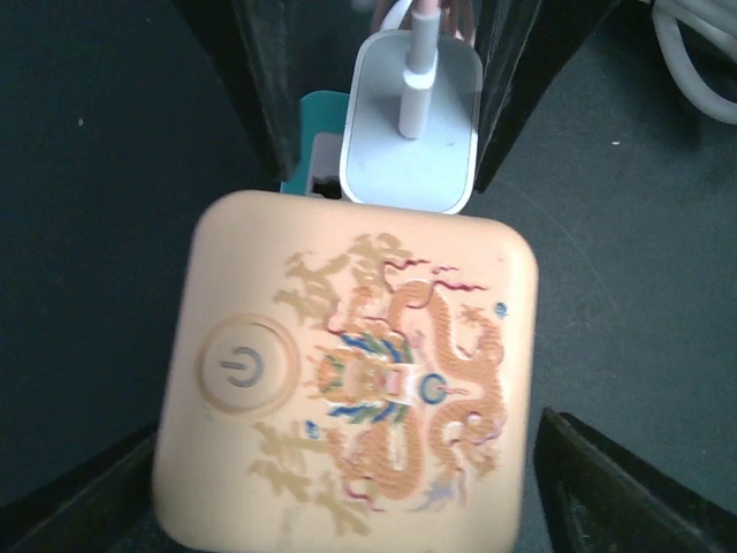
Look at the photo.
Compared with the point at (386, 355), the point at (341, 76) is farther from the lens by ten centimetres.
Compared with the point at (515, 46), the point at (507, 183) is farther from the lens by nine centimetres.
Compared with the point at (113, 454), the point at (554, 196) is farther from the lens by ten centimetres.
